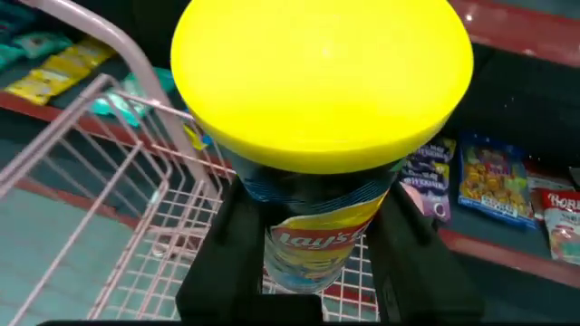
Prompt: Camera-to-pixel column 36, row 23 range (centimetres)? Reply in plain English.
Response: Roughly 78.8 centimetres.

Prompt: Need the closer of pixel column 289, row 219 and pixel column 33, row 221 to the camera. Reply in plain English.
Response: Pixel column 289, row 219 is closer to the camera.

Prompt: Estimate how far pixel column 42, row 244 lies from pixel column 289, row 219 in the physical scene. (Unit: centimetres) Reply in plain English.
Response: About 130.4 centimetres, straight-line.

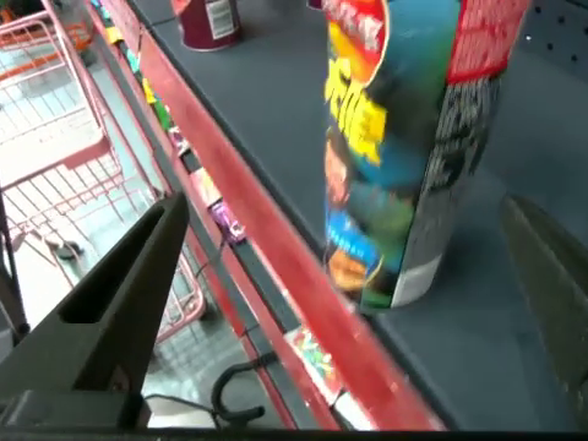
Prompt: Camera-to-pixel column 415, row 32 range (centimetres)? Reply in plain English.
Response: Roughly 11.0 centimetres.

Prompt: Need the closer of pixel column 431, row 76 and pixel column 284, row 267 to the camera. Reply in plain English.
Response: Pixel column 431, row 76 is closer to the camera.

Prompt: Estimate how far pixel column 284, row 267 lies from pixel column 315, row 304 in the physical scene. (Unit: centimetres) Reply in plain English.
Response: About 3.6 centimetres, straight-line.

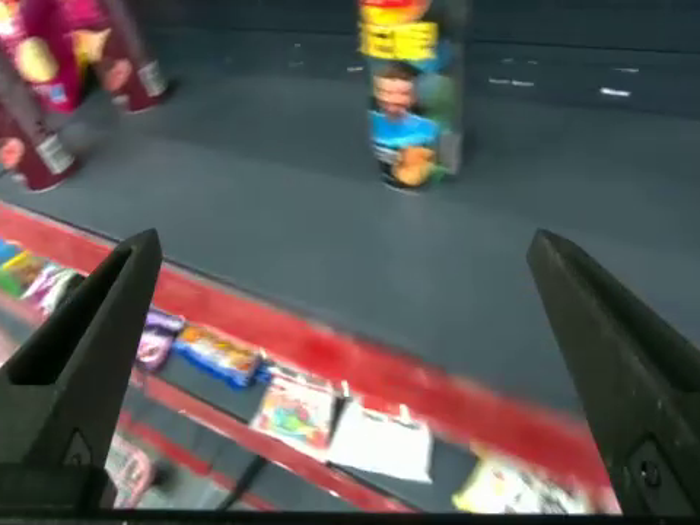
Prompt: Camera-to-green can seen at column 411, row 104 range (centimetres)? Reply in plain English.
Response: Roughly 33.6 centimetres.

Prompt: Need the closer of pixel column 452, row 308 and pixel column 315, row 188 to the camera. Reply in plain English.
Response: Pixel column 452, row 308 is closer to the camera.

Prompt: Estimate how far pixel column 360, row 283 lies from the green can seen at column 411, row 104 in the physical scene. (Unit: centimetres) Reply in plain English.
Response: About 12.9 centimetres, straight-line.

